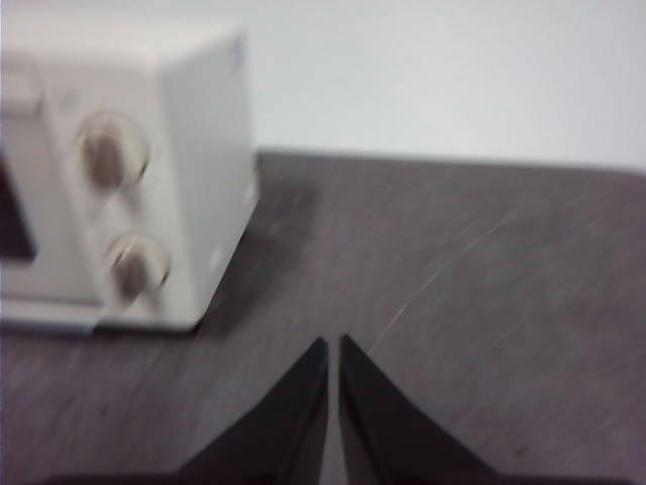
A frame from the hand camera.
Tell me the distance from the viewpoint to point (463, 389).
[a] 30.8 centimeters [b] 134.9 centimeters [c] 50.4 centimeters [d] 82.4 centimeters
[a] 30.8 centimeters
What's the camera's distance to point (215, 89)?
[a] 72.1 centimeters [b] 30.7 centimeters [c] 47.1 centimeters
[b] 30.7 centimeters
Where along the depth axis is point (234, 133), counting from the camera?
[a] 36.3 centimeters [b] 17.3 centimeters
[a] 36.3 centimeters
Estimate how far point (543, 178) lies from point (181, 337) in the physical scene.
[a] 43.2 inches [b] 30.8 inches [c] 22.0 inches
[c] 22.0 inches
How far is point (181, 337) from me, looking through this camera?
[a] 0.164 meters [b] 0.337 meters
[b] 0.337 meters
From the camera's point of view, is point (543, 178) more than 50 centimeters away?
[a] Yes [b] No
[a] Yes
